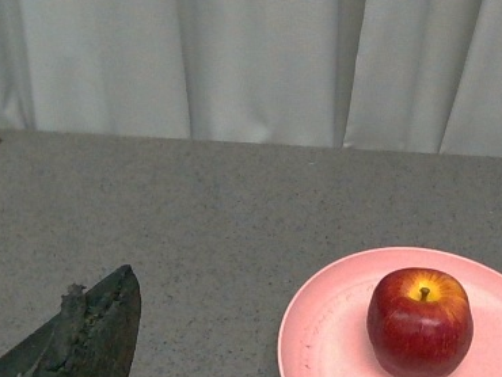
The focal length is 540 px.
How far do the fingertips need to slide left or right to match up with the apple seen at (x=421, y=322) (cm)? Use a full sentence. The left/right gap between the gripper fingers and the apple seen at (x=421, y=322) measures 6.5 cm to the right.
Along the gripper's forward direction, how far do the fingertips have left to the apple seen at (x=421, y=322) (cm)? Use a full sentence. Along the tool axis, the apple seen at (x=421, y=322) sits beyond the tool tip by 19.1 cm.
